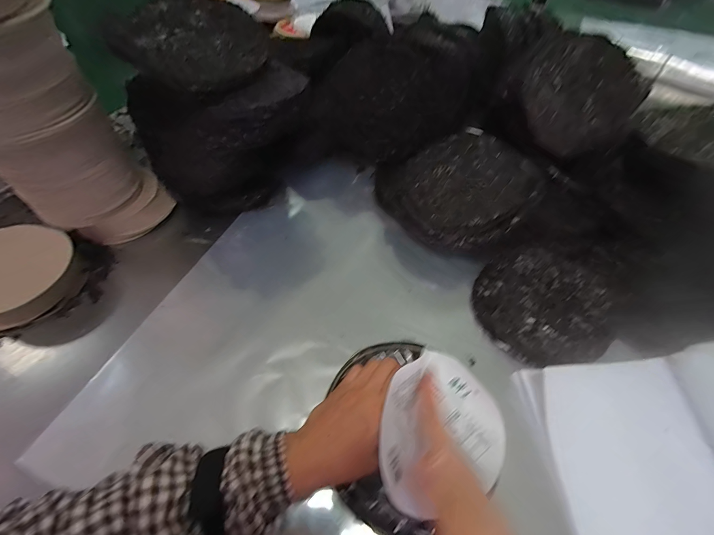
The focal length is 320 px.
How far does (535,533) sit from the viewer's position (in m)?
0.368

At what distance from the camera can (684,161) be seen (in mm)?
498

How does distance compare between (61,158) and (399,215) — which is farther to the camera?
(399,215)

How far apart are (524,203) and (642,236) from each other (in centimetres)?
21.5

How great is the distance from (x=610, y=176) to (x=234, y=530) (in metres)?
0.724

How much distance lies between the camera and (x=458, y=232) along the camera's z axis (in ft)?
1.670

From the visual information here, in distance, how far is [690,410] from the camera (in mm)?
419

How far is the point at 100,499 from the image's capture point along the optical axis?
255mm

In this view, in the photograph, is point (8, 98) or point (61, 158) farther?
point (61, 158)

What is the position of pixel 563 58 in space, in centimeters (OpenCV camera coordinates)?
(35.9, -36.5, 55.8)

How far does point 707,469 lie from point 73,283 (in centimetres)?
90.6

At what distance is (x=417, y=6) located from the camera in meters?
1.068

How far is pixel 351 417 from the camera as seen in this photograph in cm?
30.2

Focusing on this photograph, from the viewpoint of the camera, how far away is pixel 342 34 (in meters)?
0.679

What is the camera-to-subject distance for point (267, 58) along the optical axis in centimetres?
47.6

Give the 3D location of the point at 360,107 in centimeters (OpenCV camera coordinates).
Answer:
(0.7, -31.1, 62.0)

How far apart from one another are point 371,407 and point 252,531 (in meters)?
0.132

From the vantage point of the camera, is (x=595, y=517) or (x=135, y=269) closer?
(x=595, y=517)

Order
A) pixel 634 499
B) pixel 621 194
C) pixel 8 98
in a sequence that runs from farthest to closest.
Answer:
pixel 621 194 > pixel 634 499 > pixel 8 98

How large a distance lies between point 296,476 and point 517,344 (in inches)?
14.47

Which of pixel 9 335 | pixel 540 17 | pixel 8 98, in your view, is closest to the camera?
pixel 8 98

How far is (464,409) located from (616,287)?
0.365 meters

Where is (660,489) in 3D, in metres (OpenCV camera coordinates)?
(0.379, 0.277, 0.400)
